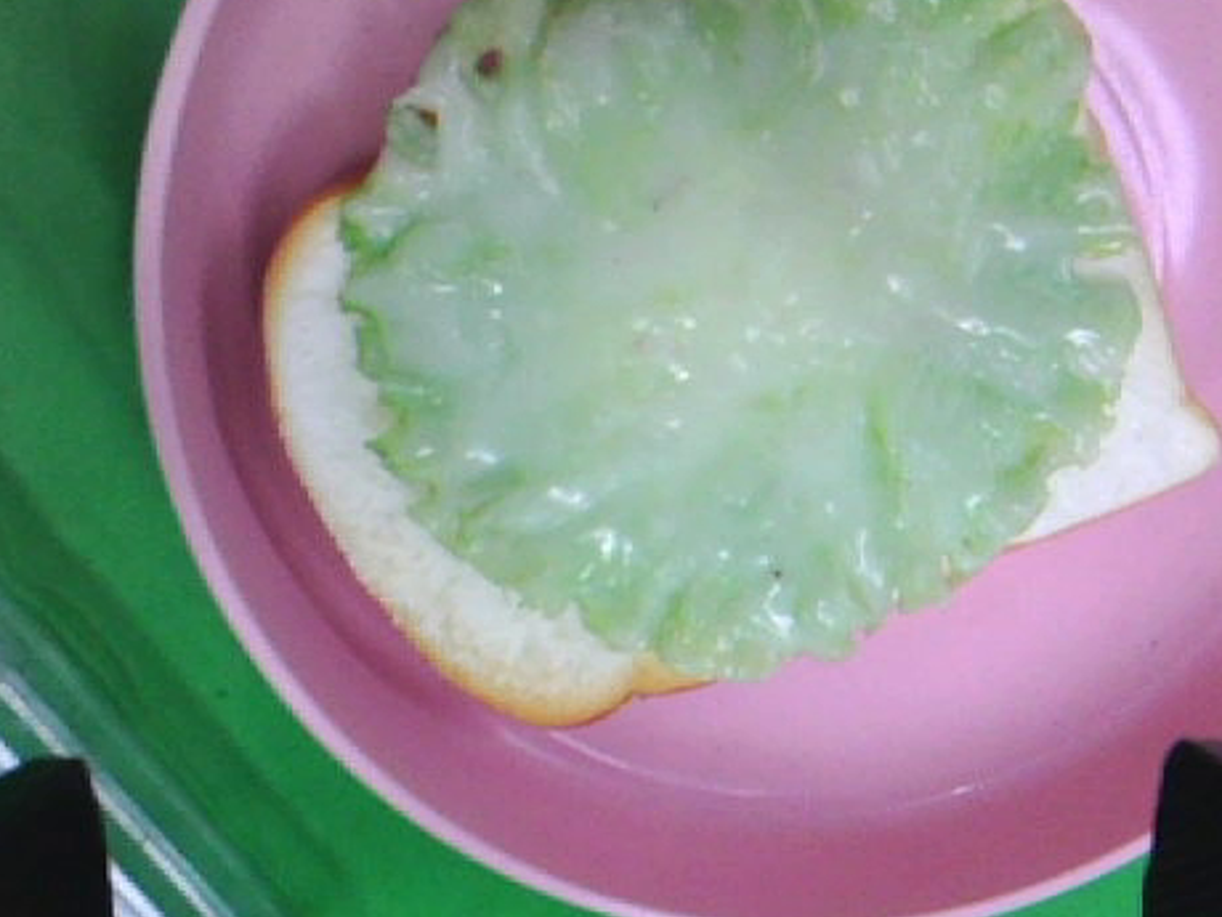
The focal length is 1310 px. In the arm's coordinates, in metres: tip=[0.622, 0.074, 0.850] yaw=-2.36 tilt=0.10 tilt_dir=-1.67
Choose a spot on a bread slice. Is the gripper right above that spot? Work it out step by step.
Bread slice: pixel (540, 668)
Going straight down, the gripper lands at: (574, 531)
Offset right in the picture ≈ -0.005 m
Offset up in the picture ≈ -0.025 m
Picture right, in the arm's axes = (cos(yaw), sin(yaw)) = (cos(-2.36), sin(-2.36)) = (-0.710, -0.704)
Picture up, in the arm's axes = (-sin(yaw), cos(yaw)) = (0.704, -0.710)
Move = offset right × picture right + offset up × picture up = -0.005 × (-0.710, -0.704) + (-0.025) × (0.704, -0.710) = (-0.014, 0.021) m
Target = tip + move = (0.622, 0.074) + (-0.014, 0.021) = (0.608, 0.095) m
Length of the move = √((-0.014)² + 0.021²) = 0.025 m
Lined up (within 0.02 m)? 0.025 ≥ 0.02, so no
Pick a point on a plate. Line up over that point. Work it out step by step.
Plate: pixel (955, 774)
Going straight down, the gripper lands at: (574, 531)
Offset right in the picture ≈ 0.072 m
Offset up in the picture ≈ -0.053 m
Picture right, in the arm's axes = (cos(yaw), sin(yaw)) = (cos(-2.36), sin(-2.36)) = (-0.710, -0.704)
Picture up, in the arm's axes = (-sin(yaw), cos(yaw)) = (0.704, -0.710)
Move = offset right × picture right + offset up × picture up = 0.072 × (-0.710, -0.704) + (-0.053) × (0.704, -0.710) = (-0.088, -0.013) m
Target = tip + move = (0.622, 0.074) + (-0.088, -0.013) = (0.534, 0.061) m
Length of the move = √((-0.088)² + (-0.013)²) = 0.089 m
Already lined up (within 0.02 m)? 0.089 ≥ 0.02, so no
